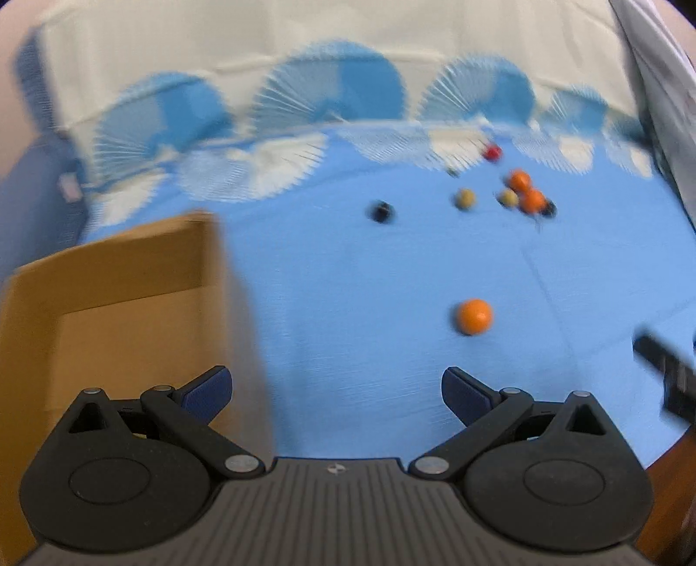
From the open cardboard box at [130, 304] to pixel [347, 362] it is 26 centimeters.
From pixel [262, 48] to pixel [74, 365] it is 51 centimeters.
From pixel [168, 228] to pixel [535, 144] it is 65 centimeters.
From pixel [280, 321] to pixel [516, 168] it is 46 centimeters.
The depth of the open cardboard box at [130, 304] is 32 centimeters.
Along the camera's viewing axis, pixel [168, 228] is 25 centimeters out.
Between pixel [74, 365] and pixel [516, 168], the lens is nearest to pixel [74, 365].
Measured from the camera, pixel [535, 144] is 51 centimeters away.
